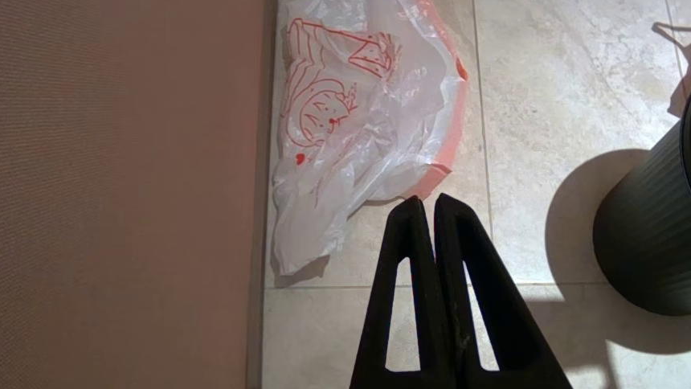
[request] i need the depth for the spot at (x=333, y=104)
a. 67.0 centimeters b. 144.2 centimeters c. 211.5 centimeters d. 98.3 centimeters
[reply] a
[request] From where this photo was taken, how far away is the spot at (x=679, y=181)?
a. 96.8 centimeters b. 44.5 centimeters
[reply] b
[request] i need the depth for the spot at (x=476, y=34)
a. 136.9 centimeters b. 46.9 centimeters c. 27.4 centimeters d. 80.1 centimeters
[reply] d
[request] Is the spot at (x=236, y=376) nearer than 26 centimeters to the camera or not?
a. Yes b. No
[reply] b
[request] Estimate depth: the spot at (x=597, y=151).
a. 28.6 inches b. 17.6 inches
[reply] a
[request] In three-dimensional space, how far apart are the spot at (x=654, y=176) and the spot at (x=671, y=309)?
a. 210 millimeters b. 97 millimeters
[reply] a
